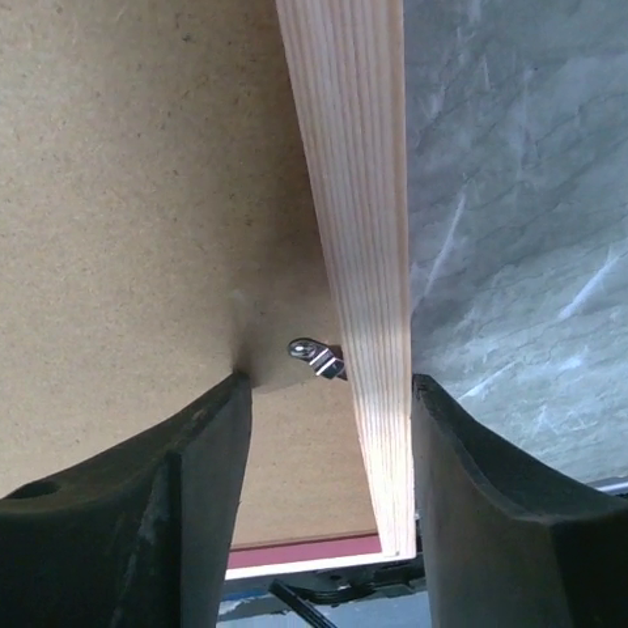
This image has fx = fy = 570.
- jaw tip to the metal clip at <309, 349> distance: 10 millimetres
